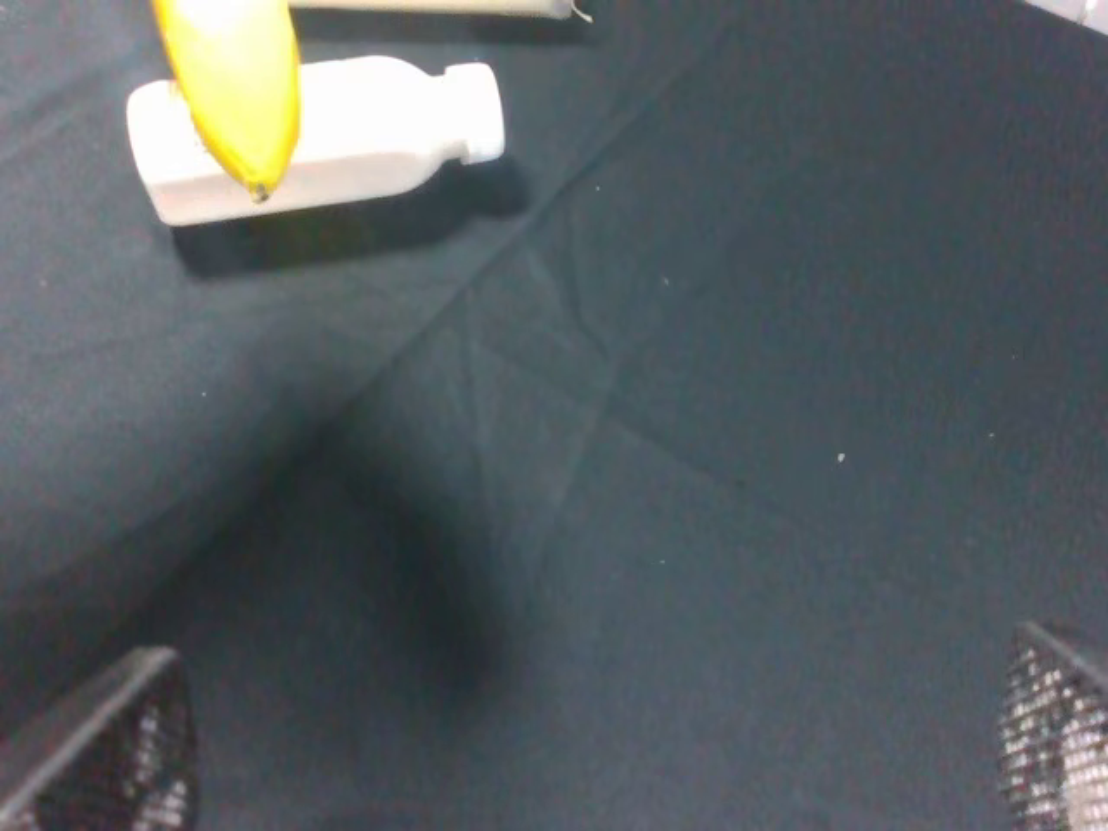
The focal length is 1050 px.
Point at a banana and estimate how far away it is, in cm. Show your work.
Pixel: (232, 51)
Edges: (188, 105), (299, 77)
Size in pixels = sqrt((299 - 188)**2 + (105 - 77)**2) = 114 px
Physical size ~ 4.2 cm
Distance from the camera = focal length * physical size / size in pixels = 1050 * 4.2 / 114 = 38.7 cm
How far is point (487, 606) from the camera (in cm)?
38.4
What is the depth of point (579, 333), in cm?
45.4
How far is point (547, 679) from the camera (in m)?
0.370
